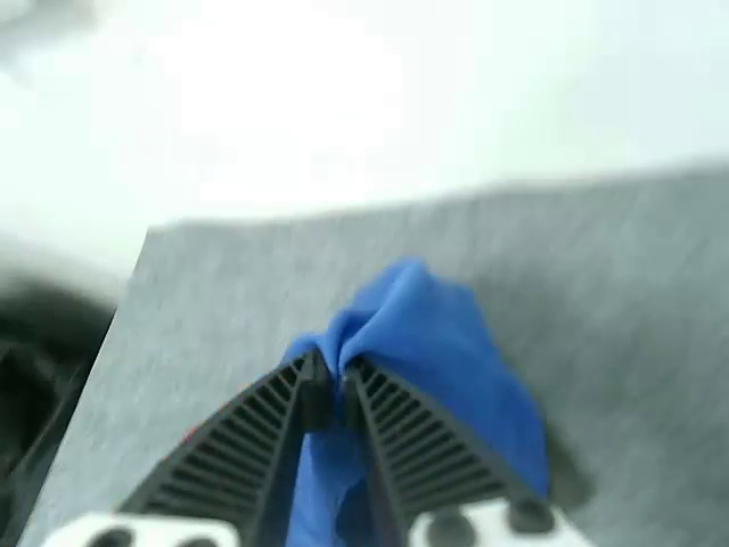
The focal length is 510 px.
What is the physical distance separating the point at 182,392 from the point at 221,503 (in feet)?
1.283

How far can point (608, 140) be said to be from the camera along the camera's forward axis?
1.293 feet

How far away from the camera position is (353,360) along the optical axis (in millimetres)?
128

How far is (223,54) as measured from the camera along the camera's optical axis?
38.3cm

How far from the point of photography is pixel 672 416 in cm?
31.7

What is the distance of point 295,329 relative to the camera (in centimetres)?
44.2

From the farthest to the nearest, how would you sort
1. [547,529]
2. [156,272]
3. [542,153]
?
[156,272] > [542,153] > [547,529]

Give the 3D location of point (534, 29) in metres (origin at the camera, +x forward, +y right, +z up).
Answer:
(0.334, 0.112, 0.159)

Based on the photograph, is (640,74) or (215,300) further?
(215,300)

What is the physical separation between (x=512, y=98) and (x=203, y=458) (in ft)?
1.172

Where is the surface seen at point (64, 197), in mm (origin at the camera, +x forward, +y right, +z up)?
(571, -329, 85)

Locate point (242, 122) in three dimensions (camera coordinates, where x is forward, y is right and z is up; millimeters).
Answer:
(432, -101, 128)

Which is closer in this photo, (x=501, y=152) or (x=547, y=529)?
(x=547, y=529)

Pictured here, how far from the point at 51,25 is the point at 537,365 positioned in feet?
1.419

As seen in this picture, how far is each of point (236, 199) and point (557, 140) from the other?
0.305 metres

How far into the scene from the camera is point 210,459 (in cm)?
9.1

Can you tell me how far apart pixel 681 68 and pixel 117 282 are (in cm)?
67.8

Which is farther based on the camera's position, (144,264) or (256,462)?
(144,264)

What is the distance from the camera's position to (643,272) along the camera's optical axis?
0.369 meters

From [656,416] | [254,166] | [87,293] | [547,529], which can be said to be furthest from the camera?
[87,293]

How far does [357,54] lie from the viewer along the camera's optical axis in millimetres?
365

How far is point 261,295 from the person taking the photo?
474mm

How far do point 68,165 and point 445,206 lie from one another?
381mm
